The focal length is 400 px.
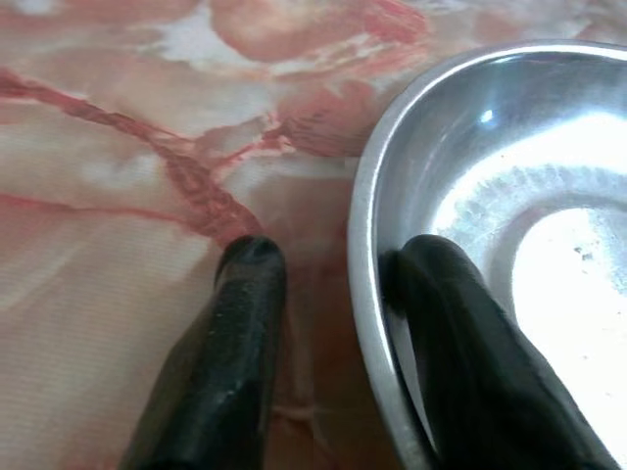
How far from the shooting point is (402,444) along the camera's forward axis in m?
0.066

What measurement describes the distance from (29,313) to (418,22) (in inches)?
7.89

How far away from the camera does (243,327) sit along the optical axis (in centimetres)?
6.5

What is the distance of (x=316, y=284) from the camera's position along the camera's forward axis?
0.367 ft

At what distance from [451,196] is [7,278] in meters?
0.131

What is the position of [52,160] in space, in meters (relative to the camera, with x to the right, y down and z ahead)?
(-0.083, -0.023, 0.123)

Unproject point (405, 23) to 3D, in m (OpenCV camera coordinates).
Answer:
(0.043, -0.102, 0.193)

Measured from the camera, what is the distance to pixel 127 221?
0.115 metres

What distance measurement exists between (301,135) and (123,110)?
0.206 ft

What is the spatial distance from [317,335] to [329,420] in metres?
0.021

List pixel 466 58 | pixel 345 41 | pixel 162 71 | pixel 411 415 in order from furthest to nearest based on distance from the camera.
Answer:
pixel 345 41 > pixel 162 71 > pixel 466 58 > pixel 411 415

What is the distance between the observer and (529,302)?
11.6 cm

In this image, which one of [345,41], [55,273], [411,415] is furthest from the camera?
[345,41]

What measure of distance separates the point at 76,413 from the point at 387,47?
0.178 metres

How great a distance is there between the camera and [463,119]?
0.136m

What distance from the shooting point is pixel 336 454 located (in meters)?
0.090

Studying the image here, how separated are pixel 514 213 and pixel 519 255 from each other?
1.6cm

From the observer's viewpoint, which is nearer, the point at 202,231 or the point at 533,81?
the point at 202,231

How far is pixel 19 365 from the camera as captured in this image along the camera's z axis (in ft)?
0.301

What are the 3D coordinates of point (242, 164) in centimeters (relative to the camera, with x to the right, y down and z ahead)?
(-2.5, -2.3, 13.2)

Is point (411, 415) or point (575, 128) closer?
point (411, 415)

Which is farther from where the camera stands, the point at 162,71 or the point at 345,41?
the point at 345,41

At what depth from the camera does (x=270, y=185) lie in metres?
0.129
